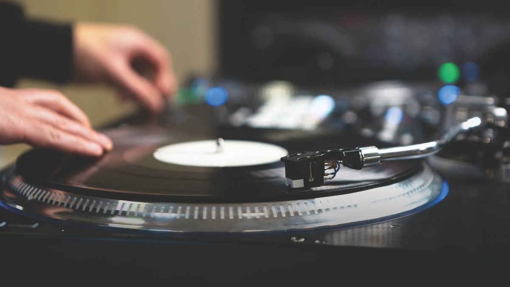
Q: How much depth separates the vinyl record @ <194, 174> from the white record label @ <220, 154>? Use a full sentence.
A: How much farther the white record label @ <220, 154> is than the vinyl record @ <194, 174> from the camera: 9.0 centimeters.
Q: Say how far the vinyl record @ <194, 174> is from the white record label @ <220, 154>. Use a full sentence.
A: A string stretched from the vinyl record @ <194, 174> to the white record label @ <220, 154> would measure 9.2 centimeters.
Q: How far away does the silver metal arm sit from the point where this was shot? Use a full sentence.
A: Along the camera's viewing axis, the silver metal arm is 53.0 centimeters out.
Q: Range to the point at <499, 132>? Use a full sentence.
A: In this image, the depth of the point at <499, 132> is roughly 57.8 centimeters.
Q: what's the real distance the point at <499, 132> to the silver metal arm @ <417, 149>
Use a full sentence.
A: distance from the point at <499, 132> to the silver metal arm @ <417, 149> is roughly 8.6 centimeters
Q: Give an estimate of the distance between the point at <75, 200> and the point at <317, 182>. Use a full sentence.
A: The distance of the point at <75, 200> from the point at <317, 182> is about 15.6 centimeters.
